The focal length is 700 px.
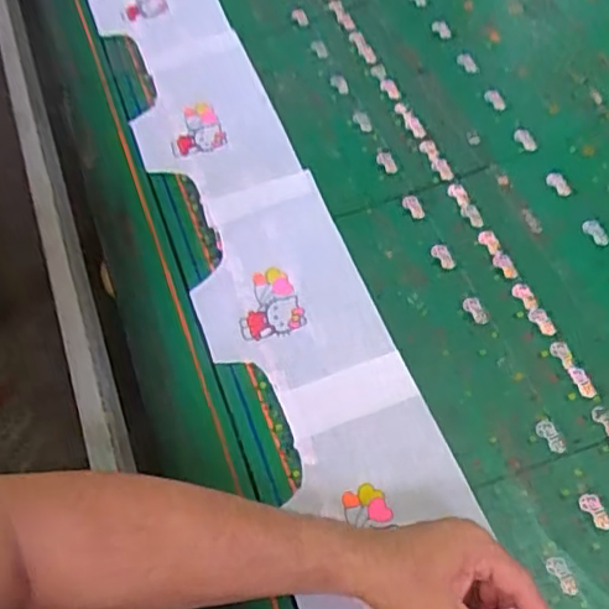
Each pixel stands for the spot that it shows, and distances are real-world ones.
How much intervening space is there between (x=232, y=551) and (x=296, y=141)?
0.573 meters

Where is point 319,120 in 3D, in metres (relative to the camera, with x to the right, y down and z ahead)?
(0.023, -0.211, 0.913)

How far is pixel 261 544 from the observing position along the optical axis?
17.84 inches

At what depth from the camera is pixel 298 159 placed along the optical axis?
0.880 meters

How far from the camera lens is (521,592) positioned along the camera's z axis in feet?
1.476

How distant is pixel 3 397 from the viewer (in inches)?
81.68

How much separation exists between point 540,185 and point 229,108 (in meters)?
0.394

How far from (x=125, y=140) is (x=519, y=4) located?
545 mm

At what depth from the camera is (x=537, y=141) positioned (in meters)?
0.829

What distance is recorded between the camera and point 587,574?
50.0cm

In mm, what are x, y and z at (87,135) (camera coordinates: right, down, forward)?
(-277, -206, 1005)

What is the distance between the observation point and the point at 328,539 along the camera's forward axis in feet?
1.511

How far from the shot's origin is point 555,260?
718 millimetres

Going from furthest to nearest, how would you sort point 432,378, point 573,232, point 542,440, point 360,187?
point 360,187 → point 573,232 → point 432,378 → point 542,440

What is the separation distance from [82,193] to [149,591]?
63.6 centimetres

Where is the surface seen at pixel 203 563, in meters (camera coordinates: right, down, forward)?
(-0.066, 0.170, 0.440)

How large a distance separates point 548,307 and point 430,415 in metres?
0.170

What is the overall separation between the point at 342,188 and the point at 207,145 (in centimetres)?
19.1

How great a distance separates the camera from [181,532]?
445 mm

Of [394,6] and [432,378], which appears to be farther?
[394,6]

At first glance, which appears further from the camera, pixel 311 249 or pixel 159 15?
pixel 159 15

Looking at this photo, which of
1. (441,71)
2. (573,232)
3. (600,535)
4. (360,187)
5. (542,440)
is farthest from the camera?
(441,71)
